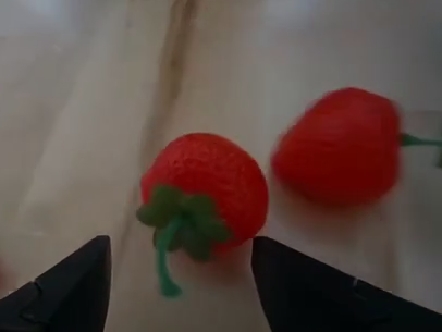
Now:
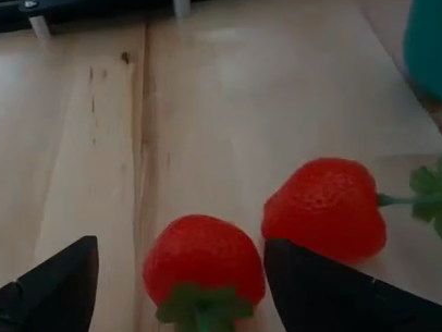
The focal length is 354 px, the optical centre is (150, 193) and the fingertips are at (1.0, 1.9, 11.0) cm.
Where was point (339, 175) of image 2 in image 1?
[362, 109]
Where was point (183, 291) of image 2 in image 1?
[169, 195]
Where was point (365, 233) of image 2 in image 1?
[377, 172]
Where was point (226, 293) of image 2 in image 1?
[211, 208]
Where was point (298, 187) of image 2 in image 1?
[316, 117]
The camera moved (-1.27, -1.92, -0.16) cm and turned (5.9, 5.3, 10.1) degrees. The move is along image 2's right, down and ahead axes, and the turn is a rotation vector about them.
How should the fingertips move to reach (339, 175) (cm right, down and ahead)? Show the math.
In image 1: (362, 109)
Lens distortion: small
With the camera's turn undone = (362, 109) rotated by (-5.9, -5.3, -10.1) degrees = (302, 119)
Parallax in y = 119 - 175 = -56 px
Pixels from centre = 119 - 193 = -74 px
Depth = (focal length · move down - pixels from centre · move ahead) / parallax = (354 · (-1.92) - (-74) · (-0.16)) / (-56) = (-679.68 - 11.84) / (-56) = -691.52 / (-56) = 12.3 cm
Right of the camera = (x - centre x) · depth / focal length = (339 - 150) · 12.3 / 354 = 6.6 cm
Down from the camera = (y - centre y) · depth / focal length = (175 - 193) · 12.3 / 354 = -0.6 cm
From the fingertips = (right, down, depth) - fingertips = (6.6, -0.6, 12.3) - (1.0, 1.9, 11.0) = (5.6, -2.5, 1.3) cm
Between the fingers? no
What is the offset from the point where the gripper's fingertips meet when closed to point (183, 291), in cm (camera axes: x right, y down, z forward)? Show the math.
In image 1: (169, 195)
Lens distortion: small
With the camera's turn undone = (169, 195) rotated by (-5.9, -5.3, -10.1) degrees = (140, 231)
Parallax in y = 231 - 291 = -60 px
Pixels from centre = 231 - 193 = 38 px
Depth = (focal length · move down - pixels from centre · move ahead) / parallax = (354 · (-1.92) - 38 · (-0.16)) / (-60) = (-679.68 - (-6.08)) / (-60) = -673.6 / (-60) = 11.2 cm
Right of the camera = (x - centre x) · depth / focal length = (183 - 150) · 11.2 / 354 = 1.0 cm
Down from the camera = (y - centre y) · depth / focal length = (291 - 193) · 11.2 / 354 = 3.1 cm
From the fingertips = (right, down, depth) - fingertips = (1.0, 3.1, 11.2) - (1.0, 1.9, 11.0) = (0.0, 1.2, 0.2) cm
Between the fingers? maybe
